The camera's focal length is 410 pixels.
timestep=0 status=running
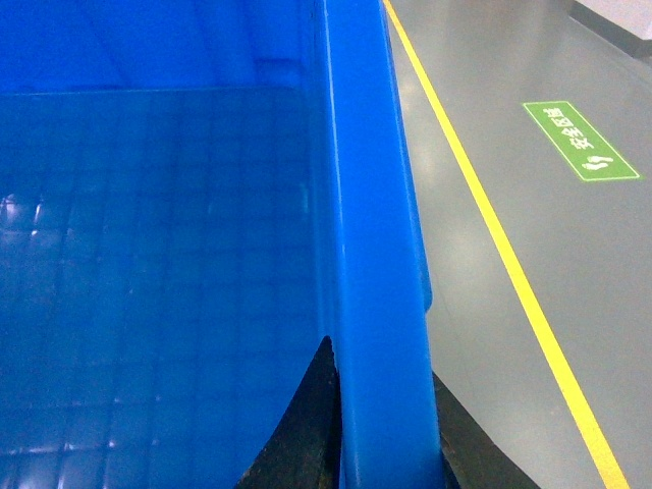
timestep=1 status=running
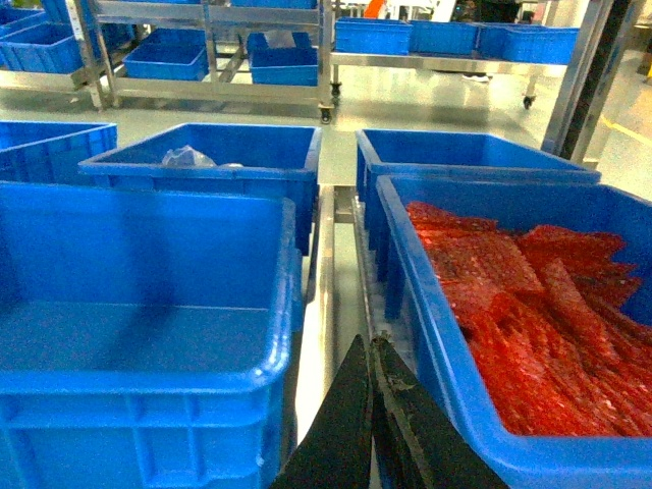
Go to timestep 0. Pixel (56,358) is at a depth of 9 inches.
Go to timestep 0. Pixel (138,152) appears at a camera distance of 11 inches.
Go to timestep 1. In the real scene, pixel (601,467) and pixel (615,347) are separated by 12 inches, point to point.
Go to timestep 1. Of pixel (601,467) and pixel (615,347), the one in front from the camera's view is pixel (601,467).
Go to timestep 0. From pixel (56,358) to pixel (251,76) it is 8 inches.
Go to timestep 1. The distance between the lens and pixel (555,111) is 34 inches.
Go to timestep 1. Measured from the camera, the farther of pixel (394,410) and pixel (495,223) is pixel (495,223).
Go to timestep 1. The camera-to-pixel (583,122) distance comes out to 32 inches.
